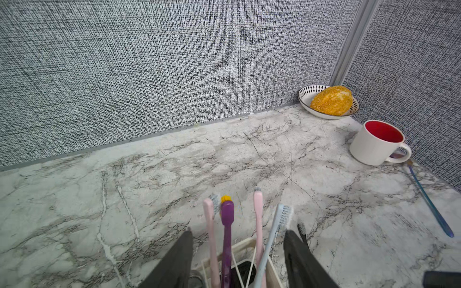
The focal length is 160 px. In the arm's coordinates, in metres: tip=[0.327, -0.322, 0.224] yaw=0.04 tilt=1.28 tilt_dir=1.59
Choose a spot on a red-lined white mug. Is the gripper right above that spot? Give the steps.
Red-lined white mug: at (381, 146)
Going straight down, the gripper lands: below the picture
Offset right in the picture ≈ 0.340 m
Offset up in the picture ≈ 0.231 m
Picture right, in the arm's axes = (cos(yaw), sin(yaw)) = (cos(0.04), sin(0.04)) = (0.999, 0.040)
Picture up, in the arm's axes = (-sin(yaw), cos(yaw)) = (-0.040, 0.999)
Move = offset right × picture right + offset up × picture up = 0.340 × (0.999, 0.040) + 0.231 × (-0.040, 0.999) = (0.330, 0.244) m
Goal = tip + move = (0.327, -0.322) + (0.330, 0.244) = (0.657, -0.078) m
Distance to move = √(0.330² + 0.244²) = 0.410 m
Lined up (within 0.02 m)? 0.410 ≥ 0.02, so no
